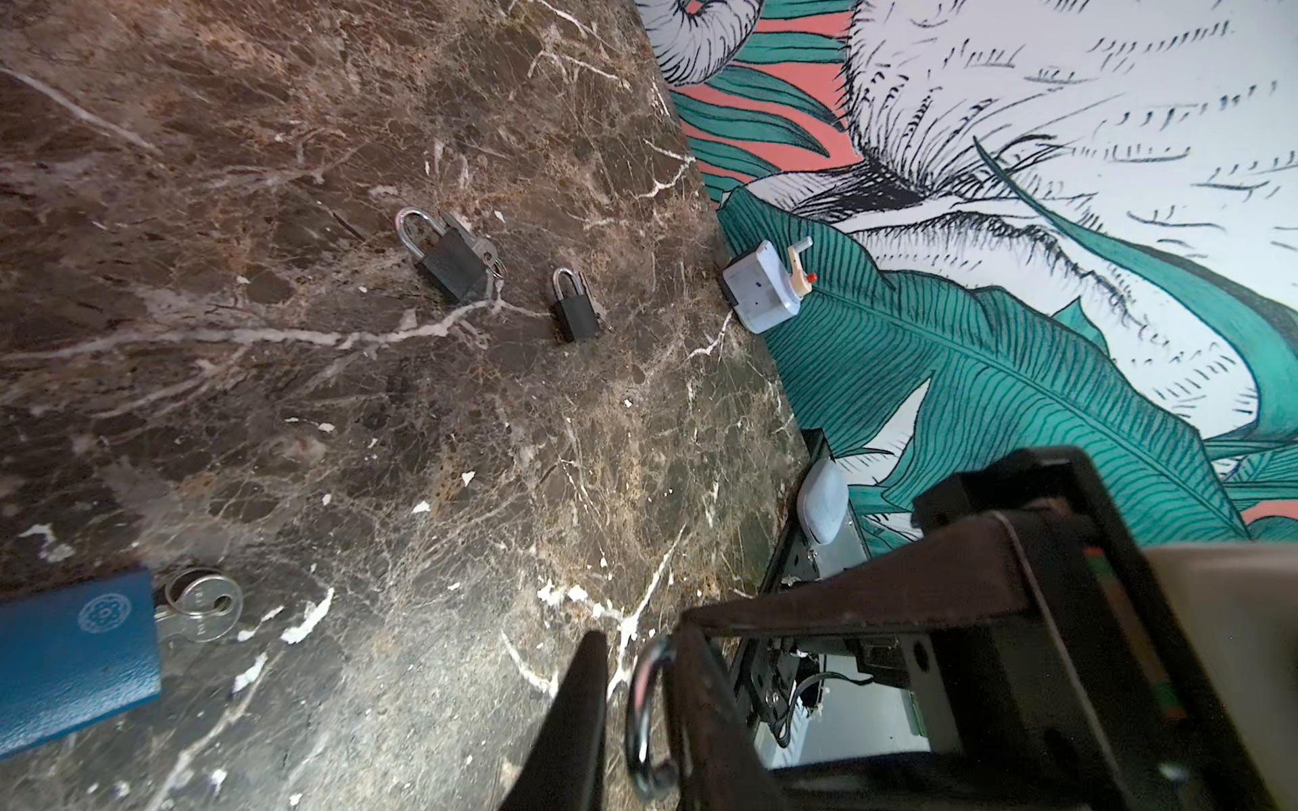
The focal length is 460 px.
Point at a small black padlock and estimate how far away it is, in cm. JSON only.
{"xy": [574, 311], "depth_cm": 32.5}
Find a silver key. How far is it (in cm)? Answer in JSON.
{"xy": [200, 612], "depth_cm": 15.0}
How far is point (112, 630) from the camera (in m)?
0.133
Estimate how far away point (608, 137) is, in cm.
43.1
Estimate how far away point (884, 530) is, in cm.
71.9
